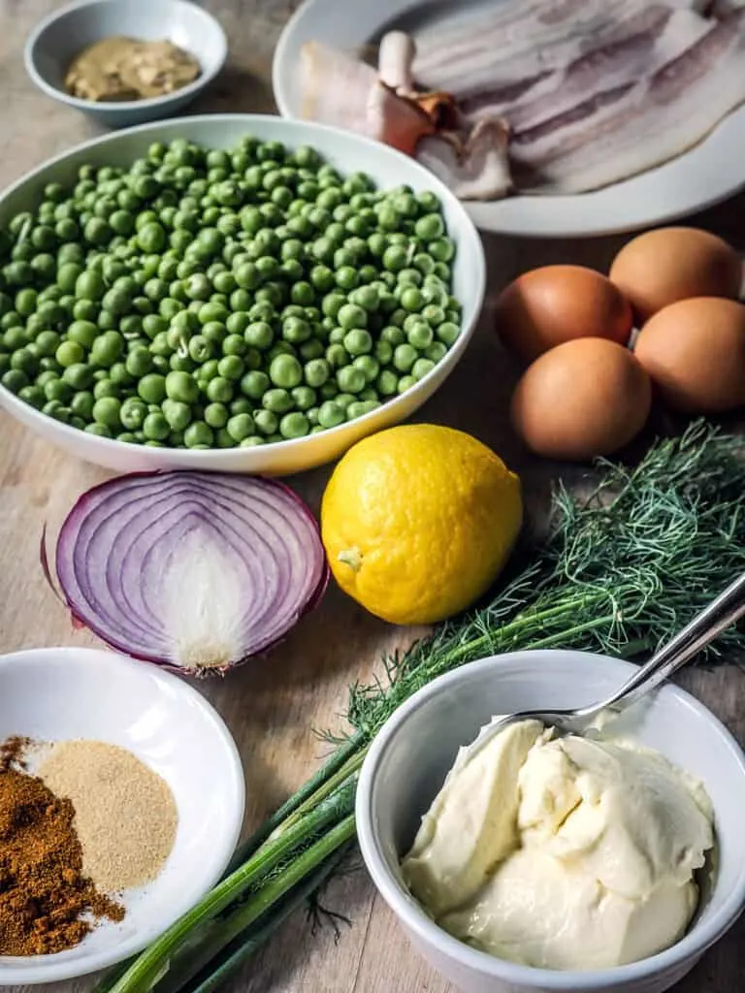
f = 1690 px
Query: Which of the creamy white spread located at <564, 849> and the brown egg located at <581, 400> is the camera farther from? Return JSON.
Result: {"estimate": "brown egg"}
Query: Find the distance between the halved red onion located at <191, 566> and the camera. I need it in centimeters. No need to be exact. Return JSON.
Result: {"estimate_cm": 54}
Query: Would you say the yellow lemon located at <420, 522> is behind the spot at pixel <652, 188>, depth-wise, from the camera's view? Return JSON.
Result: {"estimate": false}
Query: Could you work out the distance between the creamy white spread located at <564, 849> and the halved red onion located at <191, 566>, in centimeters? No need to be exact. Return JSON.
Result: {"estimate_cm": 16}
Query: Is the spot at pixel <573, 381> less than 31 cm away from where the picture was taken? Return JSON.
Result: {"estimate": false}
